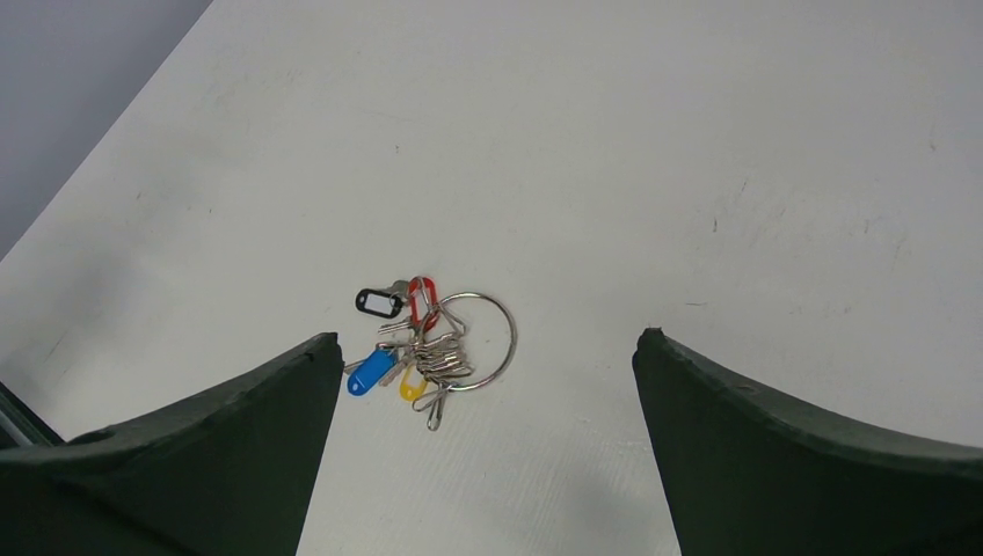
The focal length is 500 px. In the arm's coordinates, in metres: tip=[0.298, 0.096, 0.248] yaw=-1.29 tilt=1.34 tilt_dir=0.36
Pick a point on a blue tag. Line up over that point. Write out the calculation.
Blue tag: pixel (380, 361)
Where the gripper would land: (590, 446)
Gap right in the picture ≈ -0.168 m
Gap up in the picture ≈ 0.074 m
Picture right, in the arm's axes = (cos(yaw), sin(yaw)) = (cos(-1.29), sin(-1.29)) = (0.277, -0.961)
Picture up, in the arm's axes = (-sin(yaw), cos(yaw)) = (0.961, 0.277)
Move = gap right × picture right + gap up × picture up = -0.168 × (0.277, -0.961) + 0.074 × (0.961, 0.277) = (0.025, 0.182) m
New position = tip + move = (0.298, 0.096) + (0.025, 0.182) = (0.323, 0.278) m
Length of the move = √(0.025² + 0.182²) = 0.184 m
Lined up to begin with (within 0.02 m)? 0.184 ≥ 0.02, so no
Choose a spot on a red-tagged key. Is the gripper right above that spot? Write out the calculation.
Red-tagged key: pixel (421, 295)
Where the gripper would land: (590, 446)
Gap right in the picture ≈ -0.135 m
Gap up in the picture ≈ 0.131 m
Picture right, in the arm's axes = (cos(yaw), sin(yaw)) = (cos(-1.29), sin(-1.29)) = (0.277, -0.961)
Picture up, in the arm's axes = (-sin(yaw), cos(yaw)) = (0.961, 0.277)
Move = gap right × picture right + gap up × picture up = -0.135 × (0.277, -0.961) + 0.131 × (0.961, 0.277) = (0.088, 0.166) m
New position = tip + move = (0.298, 0.096) + (0.088, 0.166) = (0.386, 0.262) m
Length of the move = √(0.088² + 0.166²) = 0.188 m
Lined up (within 0.02 m)? 0.188 ≥ 0.02, so no
